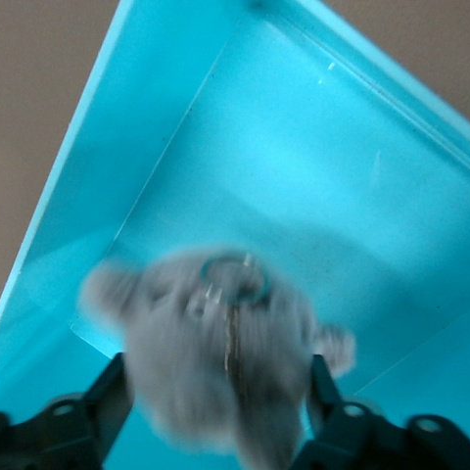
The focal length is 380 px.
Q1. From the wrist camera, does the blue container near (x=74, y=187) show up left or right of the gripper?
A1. left

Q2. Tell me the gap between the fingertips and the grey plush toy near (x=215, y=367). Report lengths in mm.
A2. around 22 mm

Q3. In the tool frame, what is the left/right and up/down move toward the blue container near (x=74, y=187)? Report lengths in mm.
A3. left by 65 mm and up by 85 mm

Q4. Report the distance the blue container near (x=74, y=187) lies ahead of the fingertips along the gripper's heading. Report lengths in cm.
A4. around 1.3 cm

